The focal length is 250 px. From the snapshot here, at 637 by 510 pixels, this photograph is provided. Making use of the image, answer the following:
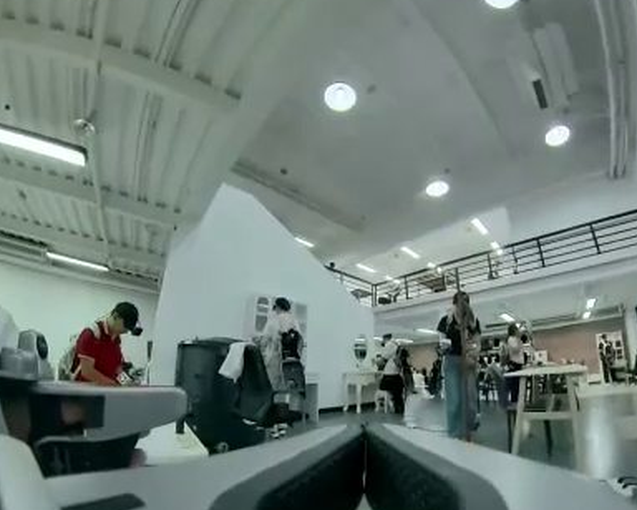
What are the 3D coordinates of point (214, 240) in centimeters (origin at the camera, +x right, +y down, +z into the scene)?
(-138.2, -22.0, 334.1)

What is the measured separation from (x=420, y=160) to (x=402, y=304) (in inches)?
152.69

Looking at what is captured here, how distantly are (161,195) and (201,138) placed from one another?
114.1 cm

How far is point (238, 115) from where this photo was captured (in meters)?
1.669

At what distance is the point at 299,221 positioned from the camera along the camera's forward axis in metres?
8.610

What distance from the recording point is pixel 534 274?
13.870 ft

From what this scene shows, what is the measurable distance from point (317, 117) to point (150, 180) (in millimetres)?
3804

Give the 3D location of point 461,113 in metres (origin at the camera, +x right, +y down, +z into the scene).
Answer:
(2.765, -3.004, 4.369)

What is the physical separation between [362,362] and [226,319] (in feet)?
9.988

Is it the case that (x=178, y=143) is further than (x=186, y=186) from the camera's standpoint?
No

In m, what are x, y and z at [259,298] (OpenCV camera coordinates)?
(-0.857, 0.604, 3.584)

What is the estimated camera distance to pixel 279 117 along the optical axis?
533.1 centimetres

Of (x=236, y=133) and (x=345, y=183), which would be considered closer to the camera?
(x=236, y=133)

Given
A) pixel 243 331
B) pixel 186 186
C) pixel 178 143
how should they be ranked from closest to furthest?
1. pixel 178 143
2. pixel 186 186
3. pixel 243 331

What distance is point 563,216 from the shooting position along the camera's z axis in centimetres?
420.3

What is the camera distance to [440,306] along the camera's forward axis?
19.171 feet

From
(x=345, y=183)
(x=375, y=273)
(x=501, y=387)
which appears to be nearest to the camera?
(x=501, y=387)

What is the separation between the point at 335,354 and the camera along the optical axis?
4369mm

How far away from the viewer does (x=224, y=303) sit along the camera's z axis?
3.151m

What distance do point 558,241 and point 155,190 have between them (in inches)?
287.75

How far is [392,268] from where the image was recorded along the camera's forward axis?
31.703 feet

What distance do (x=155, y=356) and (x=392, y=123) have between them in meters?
5.690
